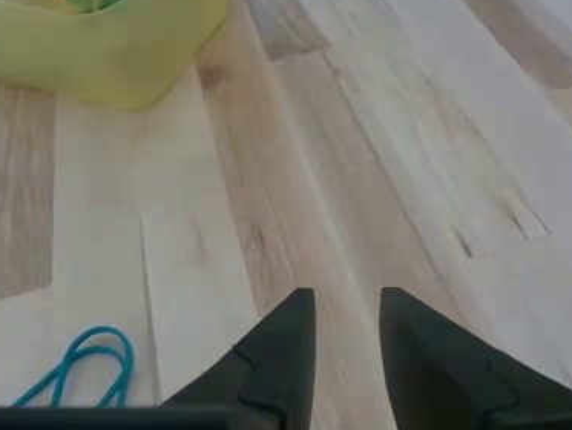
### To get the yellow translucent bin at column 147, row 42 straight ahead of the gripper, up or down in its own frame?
up

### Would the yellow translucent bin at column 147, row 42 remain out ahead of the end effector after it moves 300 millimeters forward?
no

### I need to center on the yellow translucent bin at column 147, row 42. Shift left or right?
left

